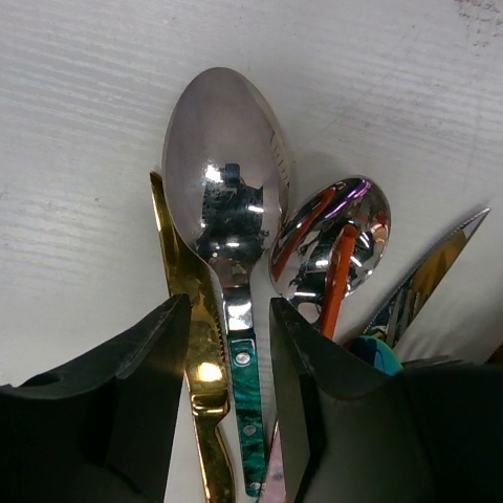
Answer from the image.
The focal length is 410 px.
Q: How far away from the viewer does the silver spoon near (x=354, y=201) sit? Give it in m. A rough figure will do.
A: 0.13 meters.
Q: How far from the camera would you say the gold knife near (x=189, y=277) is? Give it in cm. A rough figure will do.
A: 16 centimeters.
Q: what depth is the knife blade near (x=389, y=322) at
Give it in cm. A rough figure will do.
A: 17 centimeters.
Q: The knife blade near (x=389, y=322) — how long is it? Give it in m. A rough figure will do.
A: 0.06 meters.
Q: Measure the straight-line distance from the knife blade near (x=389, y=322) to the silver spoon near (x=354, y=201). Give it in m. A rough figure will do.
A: 0.07 meters.
